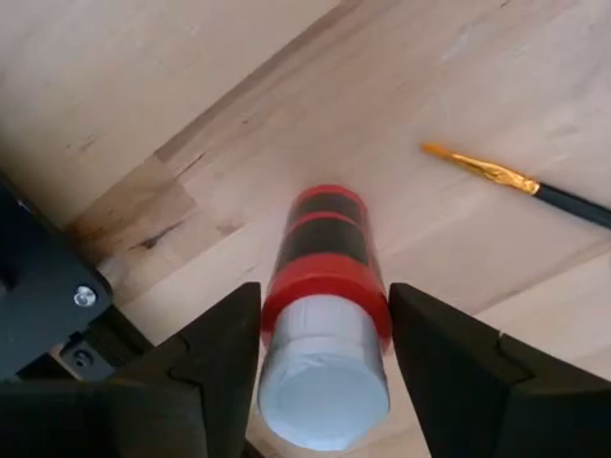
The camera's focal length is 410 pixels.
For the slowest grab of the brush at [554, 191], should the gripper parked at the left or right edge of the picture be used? Left.
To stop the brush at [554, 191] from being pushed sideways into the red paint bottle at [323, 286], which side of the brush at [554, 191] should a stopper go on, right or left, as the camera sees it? Left.
